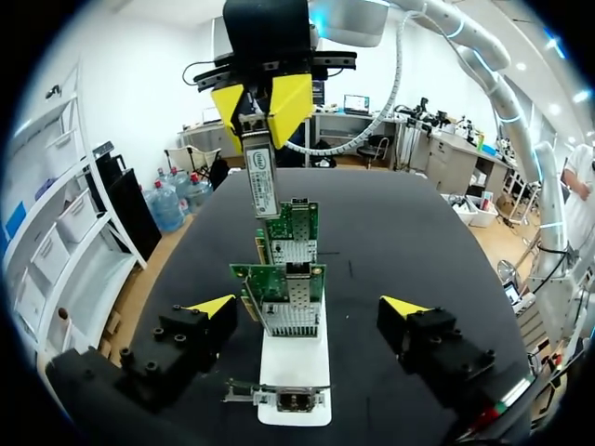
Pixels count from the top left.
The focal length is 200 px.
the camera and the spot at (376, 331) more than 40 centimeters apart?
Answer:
no
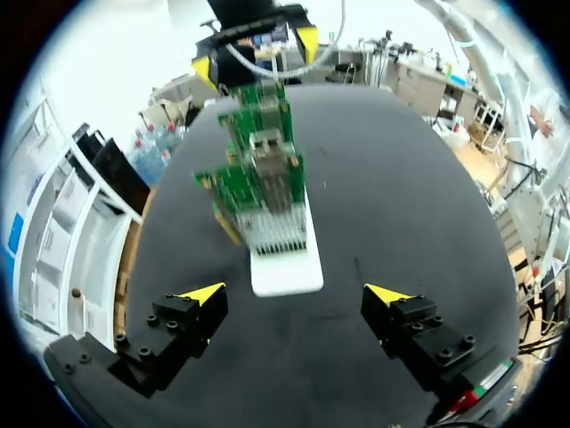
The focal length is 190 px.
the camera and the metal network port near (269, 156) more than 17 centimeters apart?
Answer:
no
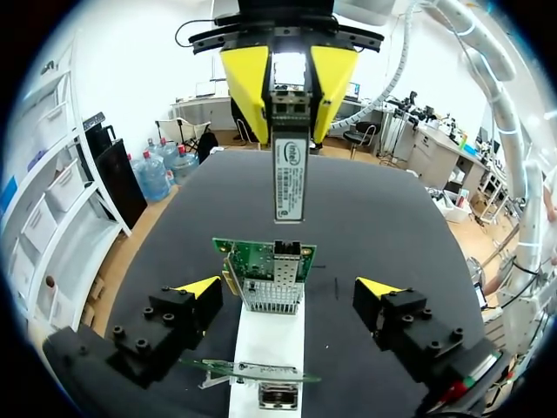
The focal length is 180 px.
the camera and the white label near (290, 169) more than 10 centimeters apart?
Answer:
no
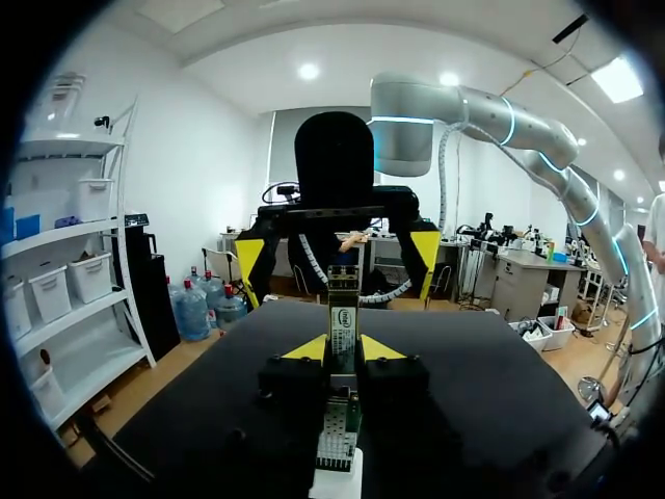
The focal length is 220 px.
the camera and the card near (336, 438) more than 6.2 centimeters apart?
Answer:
yes
